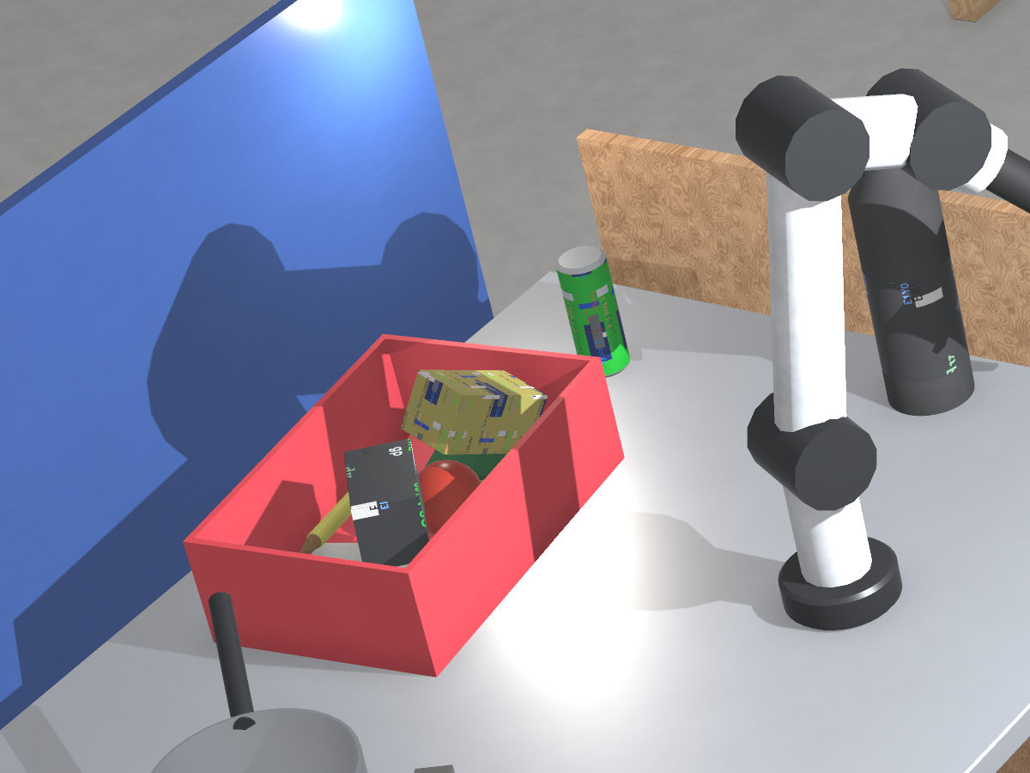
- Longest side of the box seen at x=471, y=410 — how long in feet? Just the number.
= 0.5
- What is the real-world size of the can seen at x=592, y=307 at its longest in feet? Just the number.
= 0.5
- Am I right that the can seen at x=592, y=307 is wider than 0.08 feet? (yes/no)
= Yes
